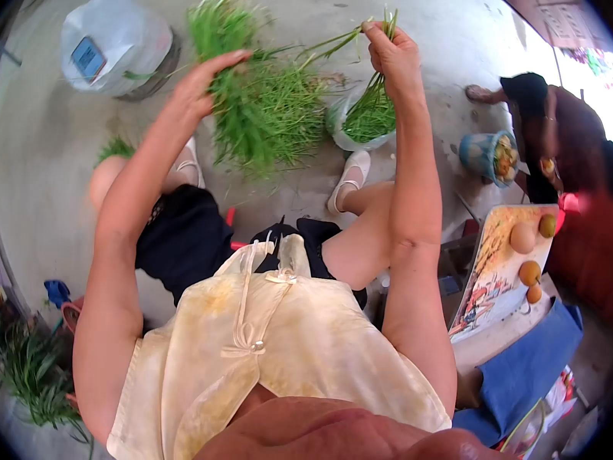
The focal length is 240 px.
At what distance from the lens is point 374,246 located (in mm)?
439

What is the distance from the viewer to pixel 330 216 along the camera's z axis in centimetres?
89.2

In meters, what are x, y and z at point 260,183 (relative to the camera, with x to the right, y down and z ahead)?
(-0.160, -0.160, 0.797)

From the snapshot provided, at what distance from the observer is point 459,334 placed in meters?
0.505

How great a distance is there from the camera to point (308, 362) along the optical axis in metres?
0.192

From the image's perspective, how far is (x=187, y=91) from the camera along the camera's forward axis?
23.5 centimetres

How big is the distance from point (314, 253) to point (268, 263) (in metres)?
0.106

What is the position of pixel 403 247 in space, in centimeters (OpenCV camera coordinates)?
(15.1, 2.7, 34.3)

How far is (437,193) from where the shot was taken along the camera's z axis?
305 millimetres

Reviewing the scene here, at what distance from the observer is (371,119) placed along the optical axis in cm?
71.0

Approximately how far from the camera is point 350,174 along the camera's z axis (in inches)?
30.99

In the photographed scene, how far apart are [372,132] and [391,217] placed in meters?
0.490

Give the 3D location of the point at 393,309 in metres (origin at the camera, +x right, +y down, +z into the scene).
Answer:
(0.113, 0.102, 0.276)

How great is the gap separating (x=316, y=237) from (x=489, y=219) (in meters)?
0.402

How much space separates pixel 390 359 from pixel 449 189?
97.3 cm

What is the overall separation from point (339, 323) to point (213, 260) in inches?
12.85

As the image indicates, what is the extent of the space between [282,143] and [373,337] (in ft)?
2.184

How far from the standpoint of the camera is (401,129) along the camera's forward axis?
0.286 meters
